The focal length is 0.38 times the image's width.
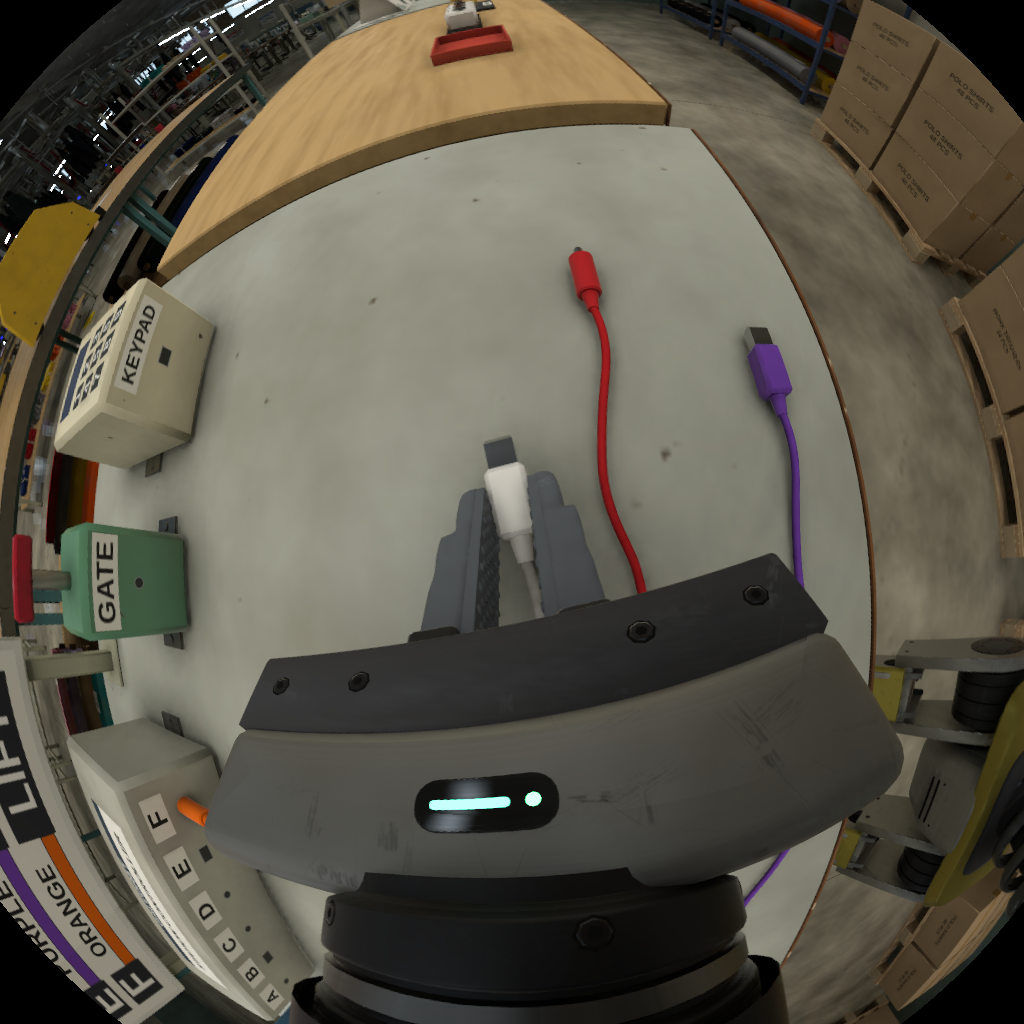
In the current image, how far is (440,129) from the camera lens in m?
0.246

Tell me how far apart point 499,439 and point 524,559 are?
1.91 inches

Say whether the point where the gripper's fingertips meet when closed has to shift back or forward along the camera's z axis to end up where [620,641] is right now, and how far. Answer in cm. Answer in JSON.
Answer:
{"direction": "back", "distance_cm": 9.6}

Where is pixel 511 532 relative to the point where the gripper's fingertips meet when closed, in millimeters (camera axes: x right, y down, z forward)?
(0, 11, -8)

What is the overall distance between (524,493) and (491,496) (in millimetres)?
13

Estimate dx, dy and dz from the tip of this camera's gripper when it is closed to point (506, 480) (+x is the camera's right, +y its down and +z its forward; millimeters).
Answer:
(-2, -8, -5)

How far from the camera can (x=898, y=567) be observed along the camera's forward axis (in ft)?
2.700

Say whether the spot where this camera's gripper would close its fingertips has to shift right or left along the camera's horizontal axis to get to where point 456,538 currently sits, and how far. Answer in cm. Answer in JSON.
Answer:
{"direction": "left", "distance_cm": 1.7}

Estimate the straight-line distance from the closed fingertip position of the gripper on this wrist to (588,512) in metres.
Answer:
0.040

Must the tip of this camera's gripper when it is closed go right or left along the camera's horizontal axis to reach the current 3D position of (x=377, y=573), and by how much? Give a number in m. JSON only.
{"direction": "left", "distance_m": 0.067}

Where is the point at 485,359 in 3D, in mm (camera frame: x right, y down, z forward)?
(-14, -79, 190)

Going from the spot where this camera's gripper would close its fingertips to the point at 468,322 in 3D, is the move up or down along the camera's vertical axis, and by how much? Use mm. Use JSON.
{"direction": "up", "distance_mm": 100}

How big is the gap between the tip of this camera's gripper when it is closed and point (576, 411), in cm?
6.0

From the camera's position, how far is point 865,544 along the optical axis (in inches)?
5.76

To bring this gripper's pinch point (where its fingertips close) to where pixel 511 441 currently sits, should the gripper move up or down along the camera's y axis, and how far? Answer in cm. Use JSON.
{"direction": "up", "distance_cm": 2.4}

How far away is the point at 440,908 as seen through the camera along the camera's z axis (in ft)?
0.078

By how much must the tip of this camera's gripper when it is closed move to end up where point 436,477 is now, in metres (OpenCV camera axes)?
(-0.037, -0.013, 0.033)

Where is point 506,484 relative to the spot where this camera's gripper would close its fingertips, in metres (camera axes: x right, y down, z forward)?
(-0.002, -0.007, -0.006)

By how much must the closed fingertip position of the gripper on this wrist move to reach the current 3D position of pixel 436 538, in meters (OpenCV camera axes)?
(-0.036, 0.016, 0.029)

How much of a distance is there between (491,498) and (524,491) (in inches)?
0.51
